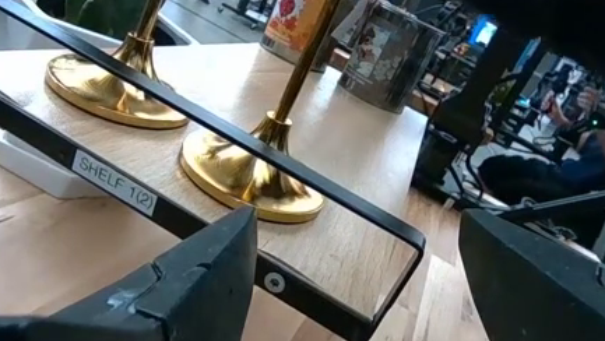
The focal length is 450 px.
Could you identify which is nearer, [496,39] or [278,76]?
[278,76]

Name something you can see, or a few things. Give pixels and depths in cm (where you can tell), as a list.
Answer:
- white label [118, 183]: 16.9 cm
- candle stick holders [245, 172]: 18.6 cm
- shelf [331, 168]

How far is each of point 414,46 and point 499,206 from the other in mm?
425

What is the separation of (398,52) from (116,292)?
40.7 cm

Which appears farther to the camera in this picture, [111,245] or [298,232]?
[111,245]

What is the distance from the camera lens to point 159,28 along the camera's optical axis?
15.65 inches

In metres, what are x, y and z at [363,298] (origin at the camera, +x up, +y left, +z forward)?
(-0.044, -0.021, 0.157)

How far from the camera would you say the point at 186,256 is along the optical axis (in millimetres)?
78

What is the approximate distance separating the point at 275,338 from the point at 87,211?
0.18 m

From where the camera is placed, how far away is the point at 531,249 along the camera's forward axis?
0.262 feet

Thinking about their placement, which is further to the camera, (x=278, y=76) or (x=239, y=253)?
(x=278, y=76)

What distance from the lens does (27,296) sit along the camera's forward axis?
282 mm

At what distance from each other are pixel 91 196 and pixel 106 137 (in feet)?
0.74

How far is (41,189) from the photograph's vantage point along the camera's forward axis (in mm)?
367

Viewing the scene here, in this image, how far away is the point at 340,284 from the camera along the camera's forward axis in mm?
159

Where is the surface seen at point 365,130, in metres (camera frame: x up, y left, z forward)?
(0.032, -0.050, 0.357)

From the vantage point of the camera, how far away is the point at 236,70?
0.35 m

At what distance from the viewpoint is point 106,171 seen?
0.17 m
